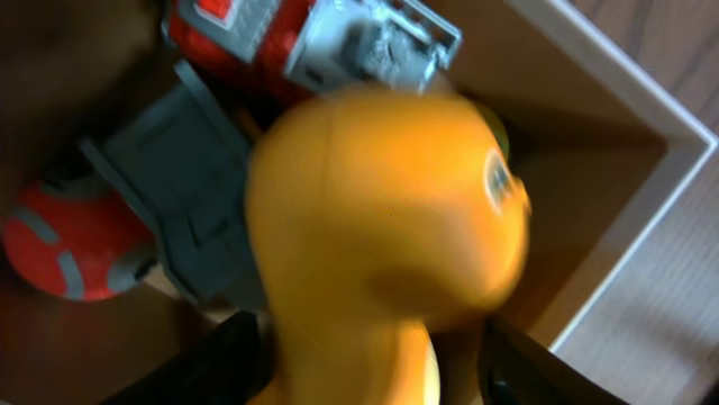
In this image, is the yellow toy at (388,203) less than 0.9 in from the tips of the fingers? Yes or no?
No
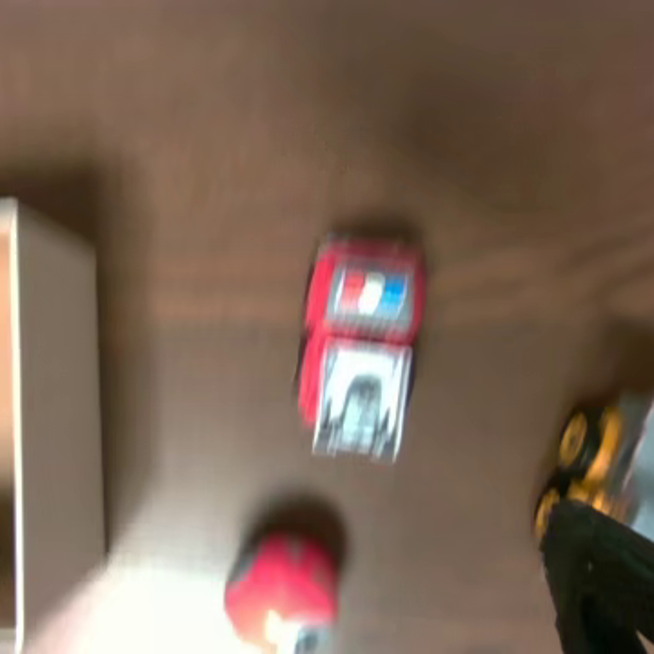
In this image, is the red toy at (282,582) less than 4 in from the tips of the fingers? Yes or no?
No
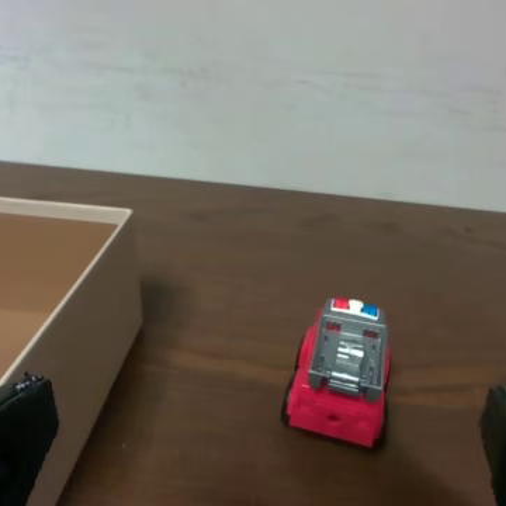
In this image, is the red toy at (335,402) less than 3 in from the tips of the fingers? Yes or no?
No
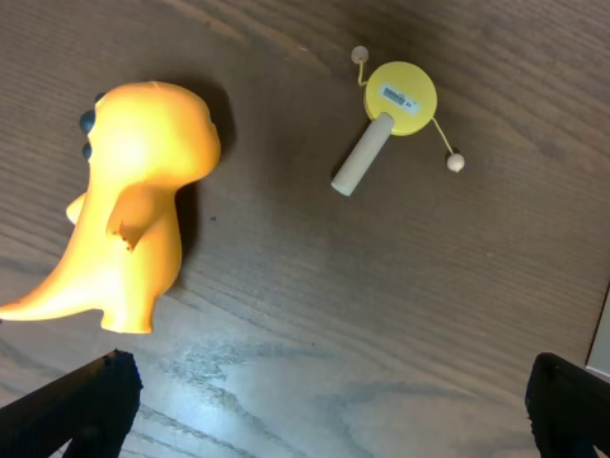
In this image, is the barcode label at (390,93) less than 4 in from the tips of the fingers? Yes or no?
No
